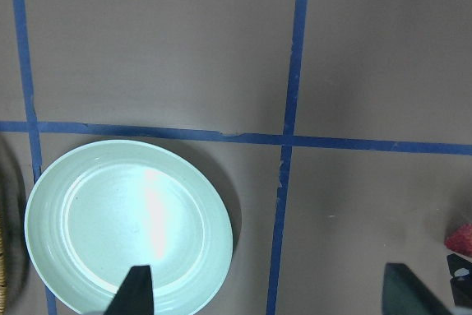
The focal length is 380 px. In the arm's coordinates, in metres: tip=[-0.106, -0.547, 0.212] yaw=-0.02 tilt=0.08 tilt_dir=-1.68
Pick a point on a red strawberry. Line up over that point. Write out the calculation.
Red strawberry: at (471, 240)
Going straight down, the gripper lands at: (257, 159)
Error right in the picture: about 0.199 m
Error up in the picture: about -0.076 m
Picture right, in the arm's axes = (cos(yaw), sin(yaw)) = (cos(-0.02), sin(-0.02)) = (1.000, -0.020)
Picture up, in the arm's axes = (-sin(yaw), cos(yaw)) = (0.020, 1.000)
Move = error right * picture right + error up * picture up = 0.199 * (1.000, -0.020) + (-0.076) * (0.020, 1.000) = (0.197, -0.080) m
Target = tip + move = (-0.106, -0.547) + (0.197, -0.080) = (0.091, -0.627) m
Length of the move = sqrt(0.197^2 + (-0.080)^2) = 0.213 m
Lined up already (within 0.02 m)? 0.213 >= 0.02, so no
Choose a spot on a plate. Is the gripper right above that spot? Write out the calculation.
Plate: at (118, 205)
Going straight down, the gripper lands at: (257, 159)
Error right in the picture: about -0.135 m
Error up in the picture: about -0.043 m
Picture right, in the arm's axes = (cos(yaw), sin(yaw)) = (cos(-0.02), sin(-0.02)) = (1.000, -0.020)
Picture up, in the arm's axes = (-sin(yaw), cos(yaw)) = (0.020, 1.000)
Move = error right * picture right + error up * picture up = -0.135 * (1.000, -0.020) + (-0.043) * (0.020, 1.000) = (-0.136, -0.040) m
Target = tip + move = (-0.106, -0.547) + (-0.136, -0.040) = (-0.242, -0.587) m
Length of the move = sqrt((-0.136)^2 + (-0.040)^2) = 0.142 m
Lined up (within 0.02 m)? 0.142 >= 0.02, so no
